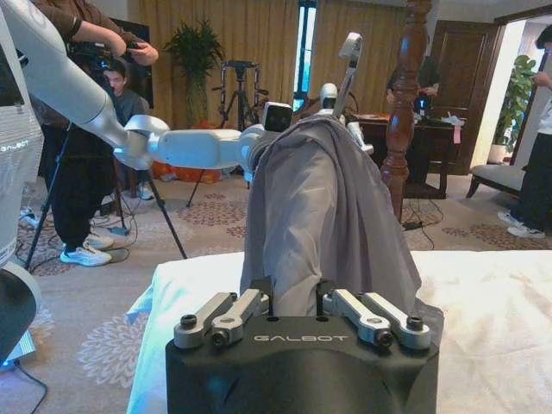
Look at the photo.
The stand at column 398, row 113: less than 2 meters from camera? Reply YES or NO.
YES
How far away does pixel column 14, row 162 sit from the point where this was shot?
0.36 meters
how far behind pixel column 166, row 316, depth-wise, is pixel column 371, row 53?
4.51 meters
